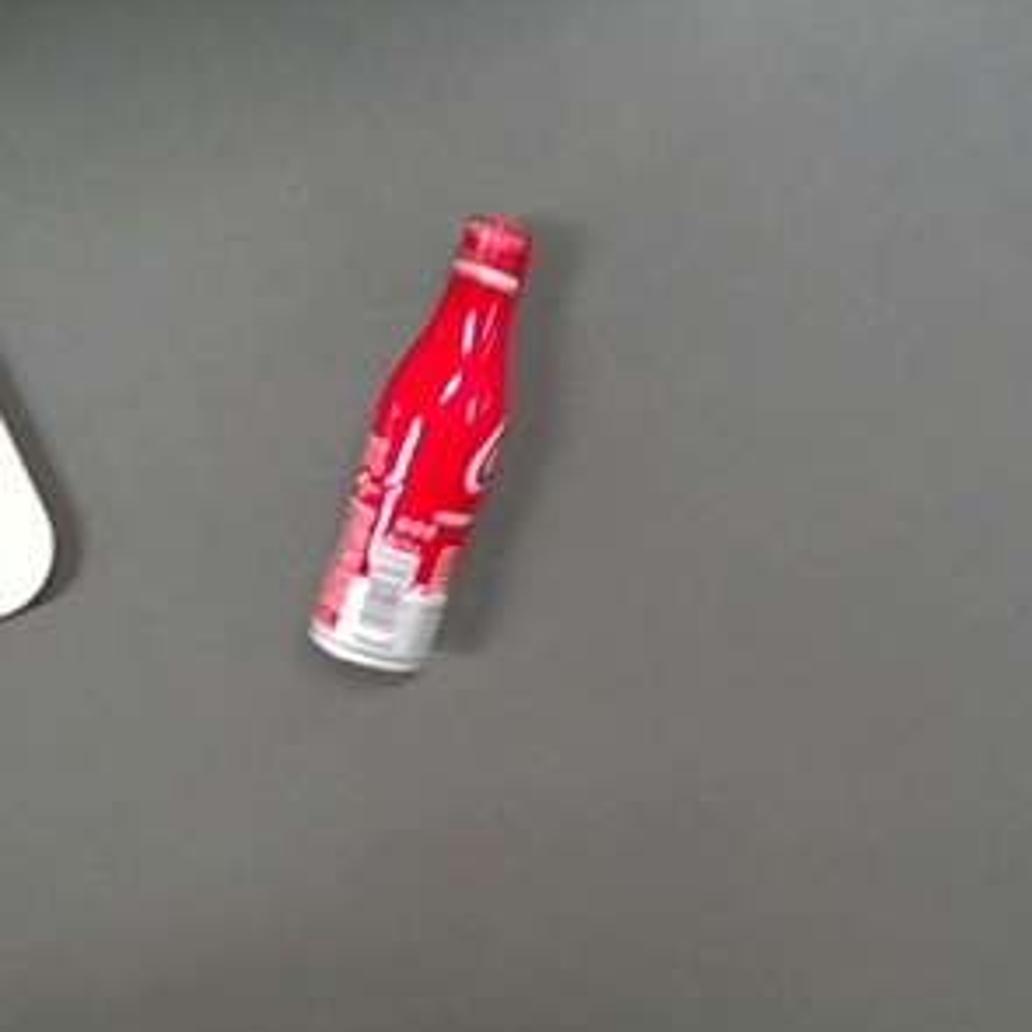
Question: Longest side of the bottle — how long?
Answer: 7.5 inches

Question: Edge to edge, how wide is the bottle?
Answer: 2.0 inches

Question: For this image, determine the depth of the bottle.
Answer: 21.5 inches

